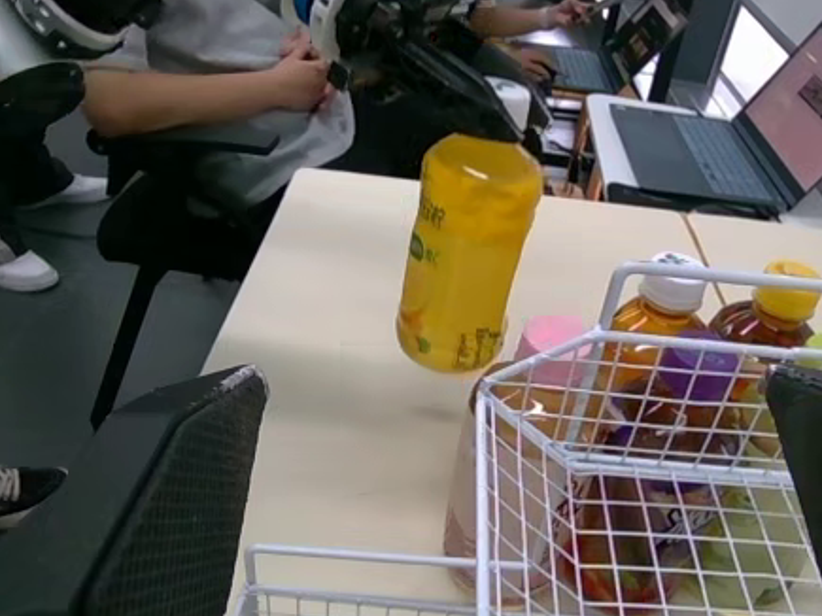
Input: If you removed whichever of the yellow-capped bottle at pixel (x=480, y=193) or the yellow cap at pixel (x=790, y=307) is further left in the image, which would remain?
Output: the yellow cap
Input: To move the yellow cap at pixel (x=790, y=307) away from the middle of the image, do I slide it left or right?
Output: right
